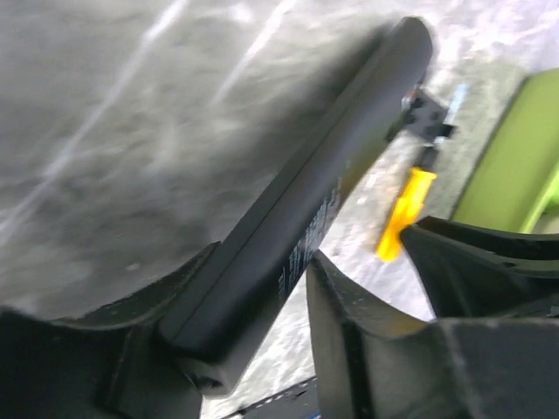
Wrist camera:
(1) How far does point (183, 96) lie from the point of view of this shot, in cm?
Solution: 11.4
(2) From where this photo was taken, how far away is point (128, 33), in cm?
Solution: 9.5
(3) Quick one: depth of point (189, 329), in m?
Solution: 0.090
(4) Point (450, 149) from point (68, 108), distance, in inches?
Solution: 12.5
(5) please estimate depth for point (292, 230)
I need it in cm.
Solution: 11.2
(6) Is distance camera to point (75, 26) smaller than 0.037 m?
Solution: No
